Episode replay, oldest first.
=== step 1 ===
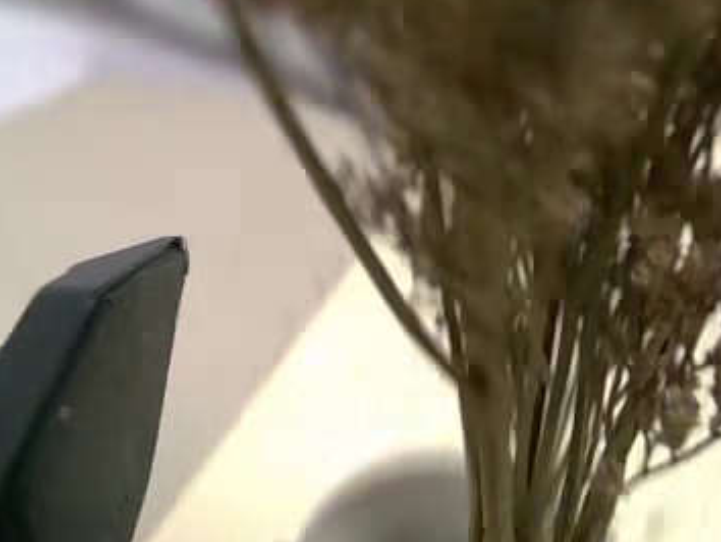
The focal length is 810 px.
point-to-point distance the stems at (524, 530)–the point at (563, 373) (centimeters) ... 2.2
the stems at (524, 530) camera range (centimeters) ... 9.8
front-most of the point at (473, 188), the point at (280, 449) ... point at (473, 188)
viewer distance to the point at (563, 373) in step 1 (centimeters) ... 8.8
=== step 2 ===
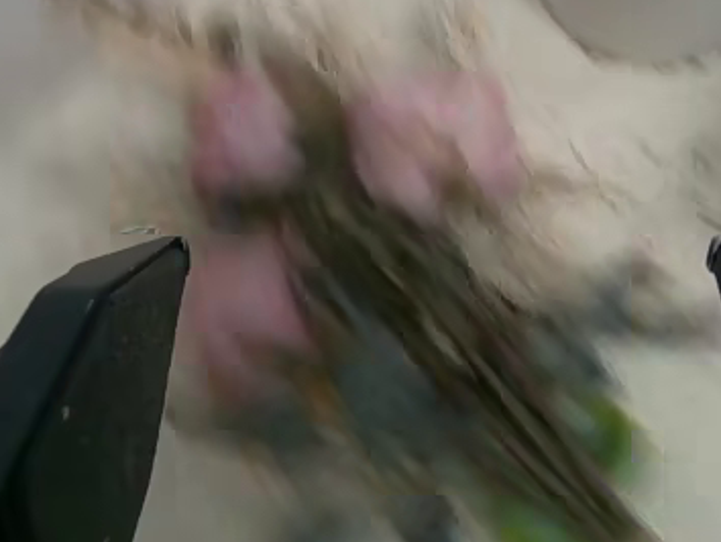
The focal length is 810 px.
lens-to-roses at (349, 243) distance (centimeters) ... 19.3
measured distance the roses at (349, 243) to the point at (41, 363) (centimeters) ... 12.5
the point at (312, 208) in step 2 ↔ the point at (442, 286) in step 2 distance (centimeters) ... 4.1
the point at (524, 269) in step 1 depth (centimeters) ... 8.3
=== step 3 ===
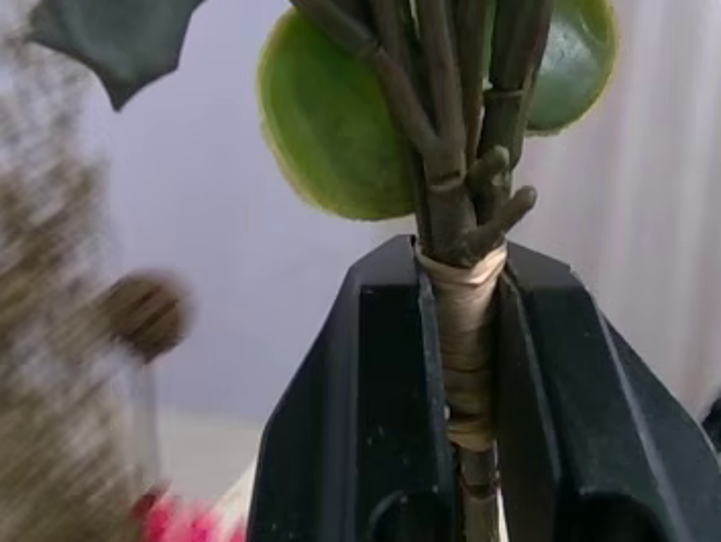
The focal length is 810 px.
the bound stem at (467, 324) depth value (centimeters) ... 8.6
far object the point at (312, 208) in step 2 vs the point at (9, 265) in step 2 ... point at (9, 265) in step 2
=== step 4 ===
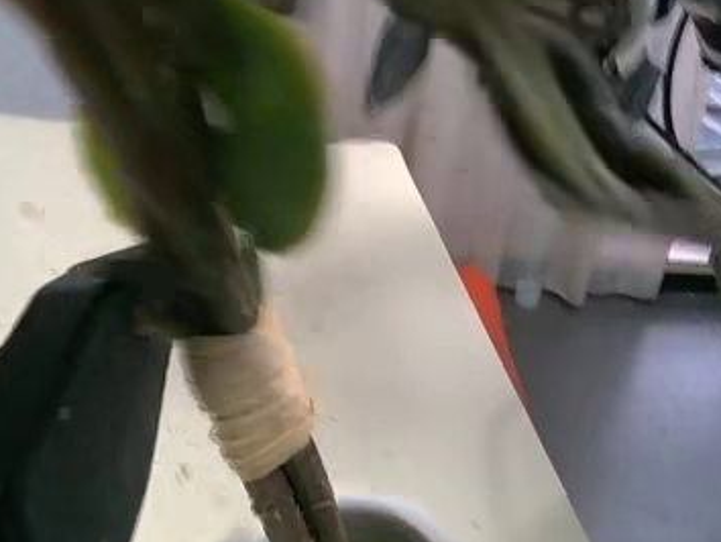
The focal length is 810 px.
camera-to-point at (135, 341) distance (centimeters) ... 8.6
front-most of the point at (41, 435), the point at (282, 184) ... point at (41, 435)
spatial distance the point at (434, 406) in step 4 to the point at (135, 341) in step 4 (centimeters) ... 33.7
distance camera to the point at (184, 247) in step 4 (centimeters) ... 9.3
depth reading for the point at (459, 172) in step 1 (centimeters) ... 7.7
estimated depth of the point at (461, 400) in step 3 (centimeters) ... 8.9
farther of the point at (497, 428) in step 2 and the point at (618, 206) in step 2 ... point at (618, 206) in step 2
